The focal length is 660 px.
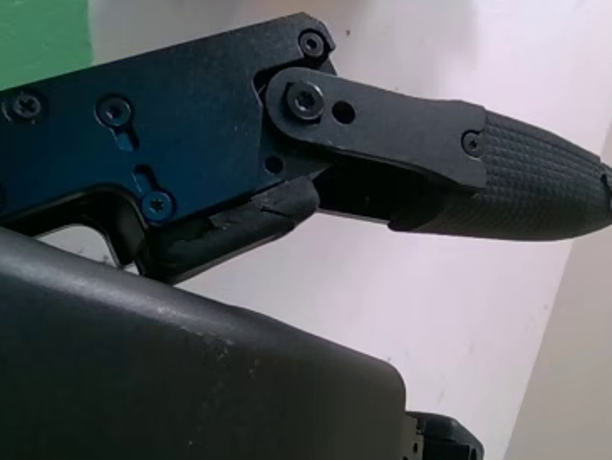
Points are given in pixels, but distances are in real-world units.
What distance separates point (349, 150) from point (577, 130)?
0.570 m

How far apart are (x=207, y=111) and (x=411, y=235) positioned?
0.313 meters

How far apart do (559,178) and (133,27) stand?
0.152 meters

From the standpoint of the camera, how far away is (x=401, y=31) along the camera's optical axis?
33.1 cm

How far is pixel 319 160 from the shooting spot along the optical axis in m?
0.091

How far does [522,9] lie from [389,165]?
39.8cm

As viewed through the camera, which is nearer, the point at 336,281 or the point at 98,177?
the point at 98,177

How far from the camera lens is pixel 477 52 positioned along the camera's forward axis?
402mm

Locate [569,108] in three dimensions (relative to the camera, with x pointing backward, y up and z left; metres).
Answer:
(-0.561, 0.107, -0.231)

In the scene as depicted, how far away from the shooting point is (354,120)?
0.301 feet

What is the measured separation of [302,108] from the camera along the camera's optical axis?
0.293 ft

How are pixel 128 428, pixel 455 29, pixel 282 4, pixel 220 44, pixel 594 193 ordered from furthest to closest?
pixel 455 29 > pixel 282 4 > pixel 594 193 > pixel 220 44 > pixel 128 428

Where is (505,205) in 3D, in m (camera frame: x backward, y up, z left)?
(-0.103, 0.004, -0.032)

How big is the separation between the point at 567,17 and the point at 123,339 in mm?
535

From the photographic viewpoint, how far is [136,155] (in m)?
0.082

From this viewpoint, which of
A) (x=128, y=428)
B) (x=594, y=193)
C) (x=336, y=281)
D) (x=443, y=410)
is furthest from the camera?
(x=443, y=410)

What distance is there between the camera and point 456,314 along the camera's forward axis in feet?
1.540

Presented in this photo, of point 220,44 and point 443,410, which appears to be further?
point 443,410

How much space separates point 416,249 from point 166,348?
1.118 feet

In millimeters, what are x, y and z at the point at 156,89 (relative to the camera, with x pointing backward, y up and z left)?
(-84, 18, 19)

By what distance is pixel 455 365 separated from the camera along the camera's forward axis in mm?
486

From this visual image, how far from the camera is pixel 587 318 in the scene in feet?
2.814

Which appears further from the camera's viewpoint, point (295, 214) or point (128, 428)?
point (295, 214)
